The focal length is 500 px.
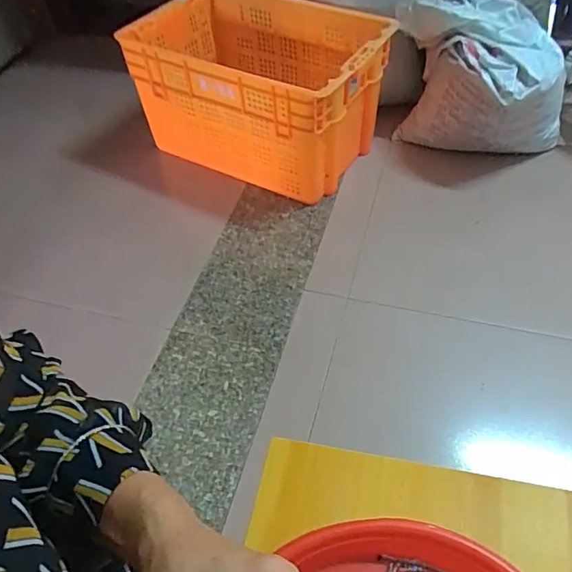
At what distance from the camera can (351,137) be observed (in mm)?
1486

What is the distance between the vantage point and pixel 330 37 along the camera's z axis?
4.637 ft

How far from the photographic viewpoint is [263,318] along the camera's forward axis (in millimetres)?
1116

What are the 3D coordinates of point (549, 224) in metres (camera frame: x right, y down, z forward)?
(0.704, -0.162, 1.319)

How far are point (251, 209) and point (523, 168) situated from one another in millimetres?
803

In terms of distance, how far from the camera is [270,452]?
1.248 feet

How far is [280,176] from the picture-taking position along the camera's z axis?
1342 mm

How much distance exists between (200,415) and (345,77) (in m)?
0.800

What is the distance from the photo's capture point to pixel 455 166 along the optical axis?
146.8 centimetres

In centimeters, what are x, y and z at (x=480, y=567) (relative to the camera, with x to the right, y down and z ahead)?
(12.0, 17.4, 29.0)

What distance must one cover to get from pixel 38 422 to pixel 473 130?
1.321m

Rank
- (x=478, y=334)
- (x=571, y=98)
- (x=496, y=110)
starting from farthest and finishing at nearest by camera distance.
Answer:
(x=571, y=98) → (x=496, y=110) → (x=478, y=334)

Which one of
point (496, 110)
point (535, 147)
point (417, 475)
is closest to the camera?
point (417, 475)

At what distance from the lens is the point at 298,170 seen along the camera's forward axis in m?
1.296

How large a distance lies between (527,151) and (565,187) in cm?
15.5

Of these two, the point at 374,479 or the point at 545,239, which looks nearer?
the point at 374,479

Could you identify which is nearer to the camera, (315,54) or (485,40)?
(485,40)

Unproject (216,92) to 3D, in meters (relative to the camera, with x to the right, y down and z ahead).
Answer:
(-0.166, -0.462, 1.266)

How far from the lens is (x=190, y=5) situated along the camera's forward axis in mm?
1543

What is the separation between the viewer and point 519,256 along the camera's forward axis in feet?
4.352

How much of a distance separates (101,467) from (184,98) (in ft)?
3.960

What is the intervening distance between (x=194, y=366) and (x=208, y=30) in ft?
3.564

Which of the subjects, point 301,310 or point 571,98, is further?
point 571,98
